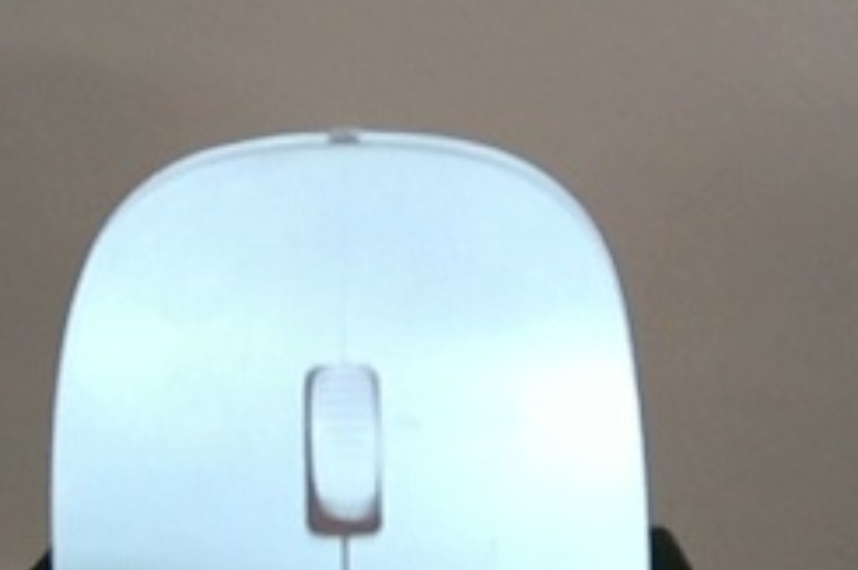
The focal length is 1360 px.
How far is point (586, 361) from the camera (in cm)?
12.5
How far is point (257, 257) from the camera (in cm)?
12.5
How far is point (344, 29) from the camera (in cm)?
28.7
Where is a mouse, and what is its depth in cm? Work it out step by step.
Position in the image: (348, 480)
Opposite edges: (54, 536), (646, 536)
Apparent size = 646 − 54 = 592 px
Physical size ≈ 5.5 cm
Depth = focal length × physical size ÷ apparent size = 1360 × 5.5 ÷ 592 = 12.6 cm
